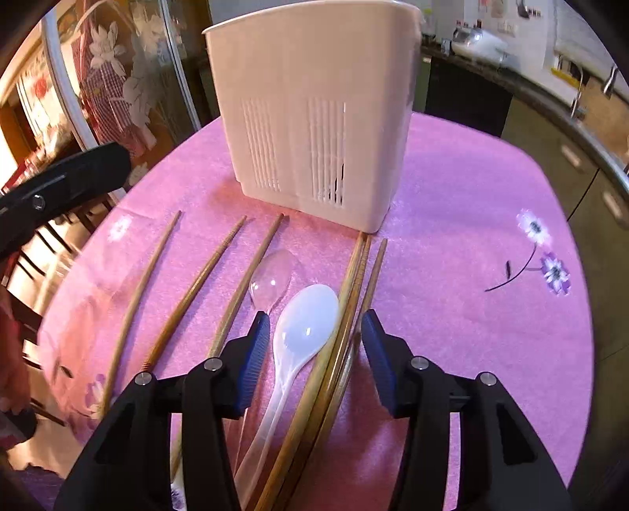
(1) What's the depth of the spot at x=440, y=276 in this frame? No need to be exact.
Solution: 0.16m
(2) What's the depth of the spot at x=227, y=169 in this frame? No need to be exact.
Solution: 0.26m
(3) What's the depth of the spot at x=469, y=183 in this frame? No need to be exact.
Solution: 0.22m
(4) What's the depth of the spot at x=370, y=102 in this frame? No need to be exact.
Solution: 0.10m
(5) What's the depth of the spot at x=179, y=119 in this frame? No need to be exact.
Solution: 0.95m
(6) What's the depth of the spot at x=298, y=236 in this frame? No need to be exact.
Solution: 0.19m
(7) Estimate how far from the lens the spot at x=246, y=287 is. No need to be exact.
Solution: 0.17m
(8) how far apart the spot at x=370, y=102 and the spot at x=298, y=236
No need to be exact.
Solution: 0.11m
